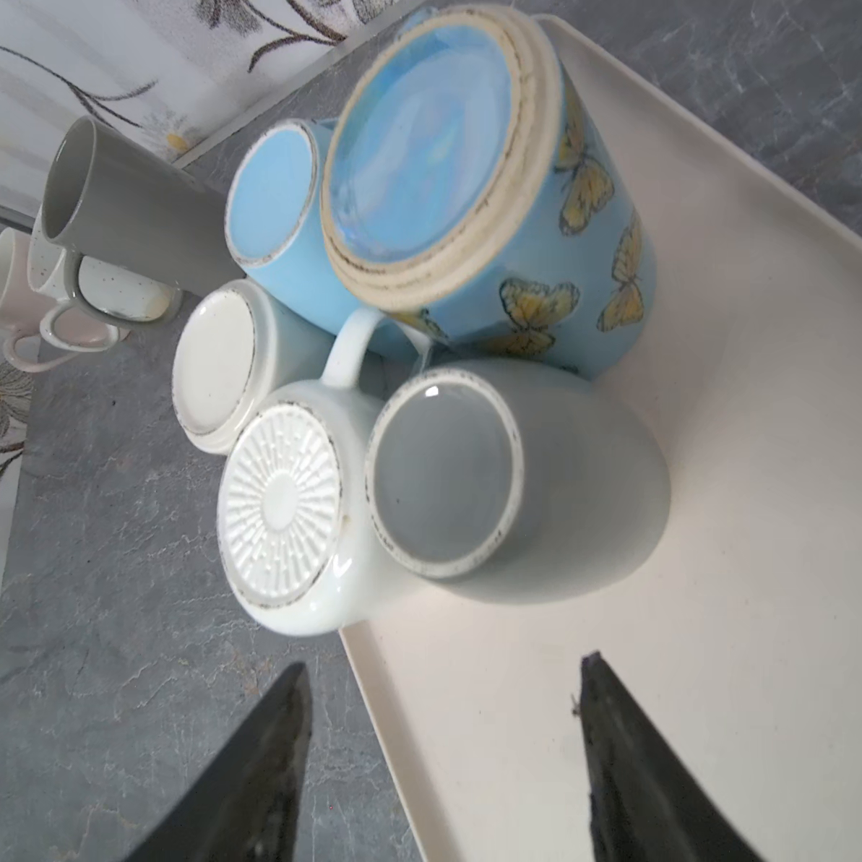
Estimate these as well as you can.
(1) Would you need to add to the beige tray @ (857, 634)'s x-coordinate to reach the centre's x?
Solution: No.
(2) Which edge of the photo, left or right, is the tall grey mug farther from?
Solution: Right.
